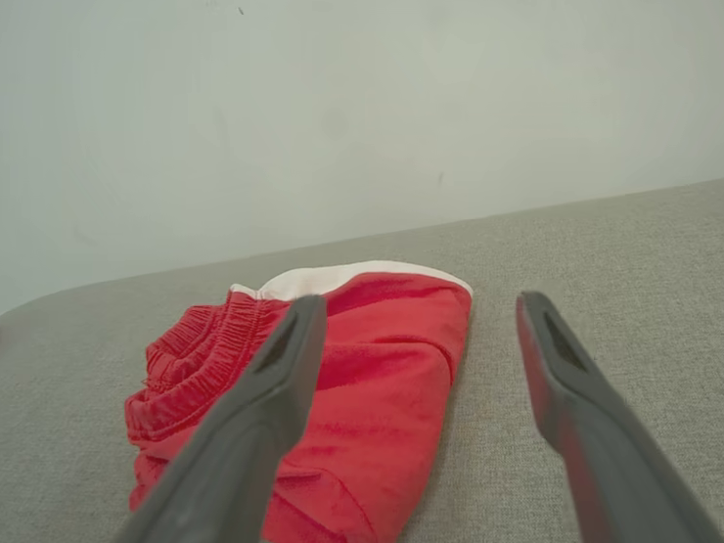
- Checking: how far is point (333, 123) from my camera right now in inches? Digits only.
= 25.0
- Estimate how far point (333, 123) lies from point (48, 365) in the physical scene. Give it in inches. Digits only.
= 15.9
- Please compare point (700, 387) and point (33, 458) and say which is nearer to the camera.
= point (700, 387)
